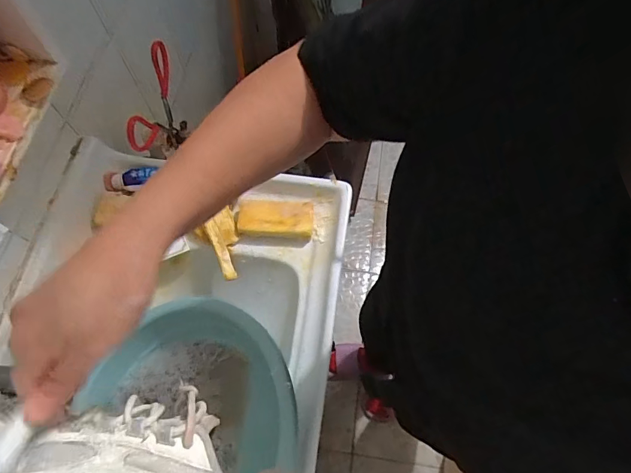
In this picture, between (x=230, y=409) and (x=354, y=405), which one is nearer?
(x=230, y=409)

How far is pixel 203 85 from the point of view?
3.725 ft

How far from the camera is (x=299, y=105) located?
0.327 m

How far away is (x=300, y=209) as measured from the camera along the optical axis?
0.714 m

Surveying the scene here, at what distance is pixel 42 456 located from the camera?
24.2 centimetres

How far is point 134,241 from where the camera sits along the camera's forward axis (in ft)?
0.804

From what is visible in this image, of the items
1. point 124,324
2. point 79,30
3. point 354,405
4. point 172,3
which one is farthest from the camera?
point 354,405

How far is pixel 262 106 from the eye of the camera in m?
0.320

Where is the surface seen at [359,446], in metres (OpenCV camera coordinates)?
(0.136, 0.648, 1.259)

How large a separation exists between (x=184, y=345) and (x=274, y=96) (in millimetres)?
490

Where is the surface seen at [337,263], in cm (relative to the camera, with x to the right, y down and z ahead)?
(3.7, 4.5, 67.0)

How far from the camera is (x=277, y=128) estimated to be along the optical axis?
32.0 cm

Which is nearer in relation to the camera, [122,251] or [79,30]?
[122,251]

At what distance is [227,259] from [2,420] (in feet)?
1.497

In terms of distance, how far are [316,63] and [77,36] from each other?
24.04 inches

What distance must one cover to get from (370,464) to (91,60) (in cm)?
127.8

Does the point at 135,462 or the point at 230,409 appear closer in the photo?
the point at 135,462

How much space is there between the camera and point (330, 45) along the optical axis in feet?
1.061

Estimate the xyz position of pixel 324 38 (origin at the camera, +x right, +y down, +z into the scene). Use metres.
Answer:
(0.007, -0.159, 0.327)

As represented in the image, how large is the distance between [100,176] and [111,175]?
0.018 meters

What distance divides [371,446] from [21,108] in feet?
4.044

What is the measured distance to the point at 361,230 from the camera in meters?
1.573

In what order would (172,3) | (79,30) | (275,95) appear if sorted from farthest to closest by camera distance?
(172,3)
(79,30)
(275,95)
